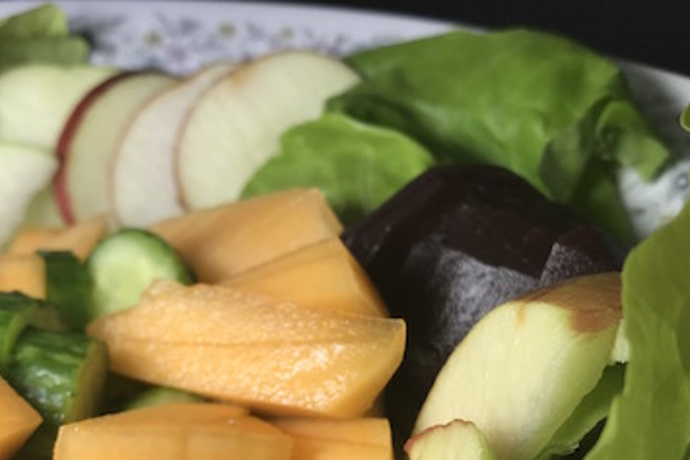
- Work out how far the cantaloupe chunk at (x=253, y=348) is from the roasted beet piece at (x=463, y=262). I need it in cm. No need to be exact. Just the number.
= 5
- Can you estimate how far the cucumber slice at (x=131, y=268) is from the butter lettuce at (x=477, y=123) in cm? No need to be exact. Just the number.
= 9
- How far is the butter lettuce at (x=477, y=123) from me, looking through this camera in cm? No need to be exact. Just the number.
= 46
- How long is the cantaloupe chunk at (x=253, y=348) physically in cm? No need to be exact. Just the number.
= 5
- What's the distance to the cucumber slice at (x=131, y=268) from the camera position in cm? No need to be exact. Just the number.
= 42
